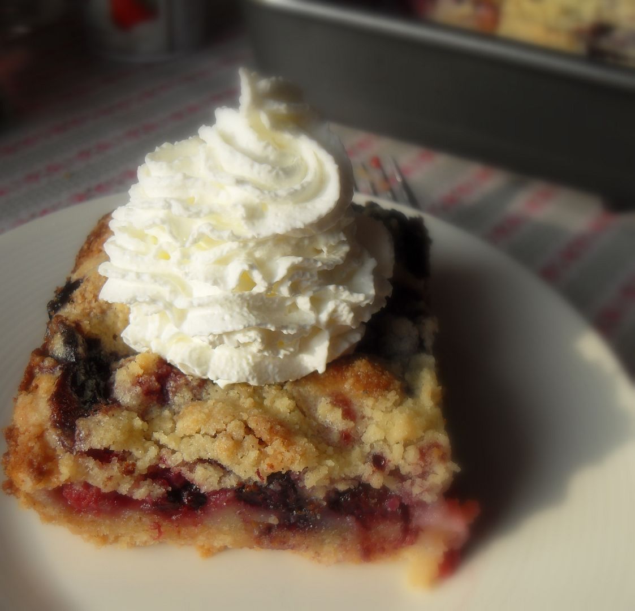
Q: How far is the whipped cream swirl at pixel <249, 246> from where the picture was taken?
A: 18.6cm
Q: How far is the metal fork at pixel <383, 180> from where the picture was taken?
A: 28.0cm
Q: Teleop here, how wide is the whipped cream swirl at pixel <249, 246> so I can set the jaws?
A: 5.1cm
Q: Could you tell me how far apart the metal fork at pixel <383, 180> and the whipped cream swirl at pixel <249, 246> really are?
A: 10.1cm
